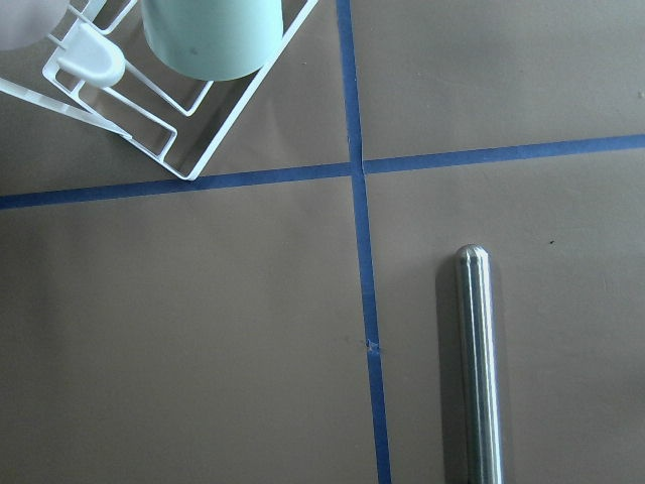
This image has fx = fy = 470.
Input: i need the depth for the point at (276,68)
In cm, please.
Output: About 34.4 centimetres.
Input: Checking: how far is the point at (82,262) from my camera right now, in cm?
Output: About 35.7 centimetres.
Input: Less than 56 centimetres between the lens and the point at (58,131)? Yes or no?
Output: Yes.
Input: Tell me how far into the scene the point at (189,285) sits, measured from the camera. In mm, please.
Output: About 356 millimetres.
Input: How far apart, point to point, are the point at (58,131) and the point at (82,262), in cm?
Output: About 10.0 centimetres.
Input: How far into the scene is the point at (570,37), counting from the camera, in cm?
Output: About 33.5 centimetres.
